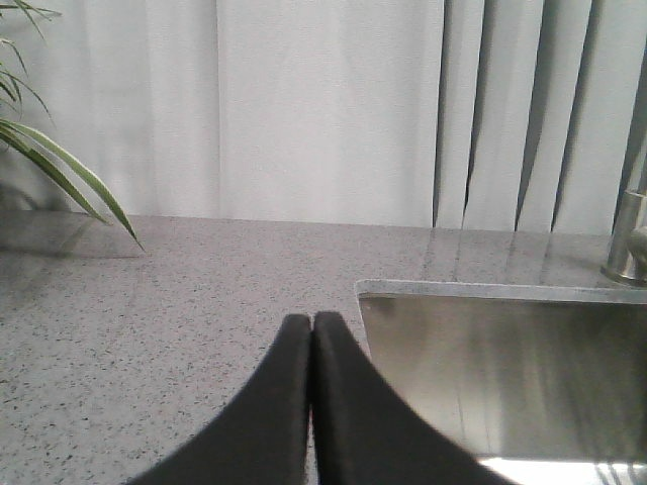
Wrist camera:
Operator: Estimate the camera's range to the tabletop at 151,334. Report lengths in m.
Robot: About 0.369 m
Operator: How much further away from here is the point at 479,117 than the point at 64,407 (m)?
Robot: About 0.330 m
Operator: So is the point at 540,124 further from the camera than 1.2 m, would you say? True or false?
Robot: False
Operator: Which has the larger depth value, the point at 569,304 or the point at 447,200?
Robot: The point at 447,200
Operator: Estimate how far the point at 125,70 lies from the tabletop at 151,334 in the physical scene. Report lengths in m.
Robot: About 0.360 m
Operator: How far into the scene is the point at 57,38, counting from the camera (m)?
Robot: About 0.586 m
